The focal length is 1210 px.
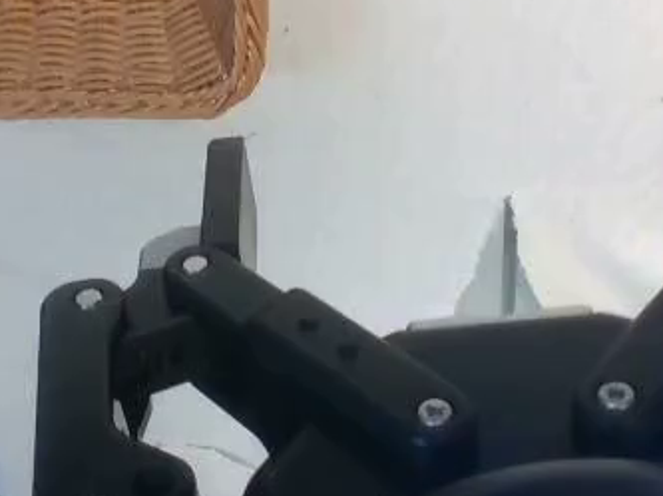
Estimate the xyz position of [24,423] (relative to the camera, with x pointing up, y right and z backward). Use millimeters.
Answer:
(-124, -217, -851)

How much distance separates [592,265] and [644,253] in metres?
0.031

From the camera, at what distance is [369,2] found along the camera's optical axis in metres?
0.611

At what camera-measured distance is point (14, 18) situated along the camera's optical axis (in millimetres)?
596

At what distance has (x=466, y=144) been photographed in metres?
0.671

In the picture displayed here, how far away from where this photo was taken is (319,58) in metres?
0.633

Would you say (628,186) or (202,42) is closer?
(202,42)

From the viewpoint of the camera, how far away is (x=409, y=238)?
719 millimetres

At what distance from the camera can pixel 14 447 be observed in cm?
87.0

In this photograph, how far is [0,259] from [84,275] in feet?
0.167

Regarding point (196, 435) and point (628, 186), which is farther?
point (196, 435)

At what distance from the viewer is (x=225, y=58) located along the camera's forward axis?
1.875 ft

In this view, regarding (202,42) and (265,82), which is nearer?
(202,42)

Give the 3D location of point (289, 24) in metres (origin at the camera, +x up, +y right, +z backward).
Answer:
(0.113, -0.021, -0.619)

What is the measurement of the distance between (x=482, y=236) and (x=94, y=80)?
256 mm

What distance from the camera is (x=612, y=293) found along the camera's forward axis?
749 mm

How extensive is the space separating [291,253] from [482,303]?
0.414 feet

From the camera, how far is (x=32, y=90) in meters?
0.576

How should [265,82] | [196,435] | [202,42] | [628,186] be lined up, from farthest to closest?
[196,435] > [628,186] > [265,82] > [202,42]

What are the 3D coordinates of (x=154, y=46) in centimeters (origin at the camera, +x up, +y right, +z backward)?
(9.7, -8.6, -59.1)

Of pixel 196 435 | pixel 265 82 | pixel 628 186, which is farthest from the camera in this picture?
pixel 196 435

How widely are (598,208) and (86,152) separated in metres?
0.293

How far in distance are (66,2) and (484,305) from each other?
317 millimetres
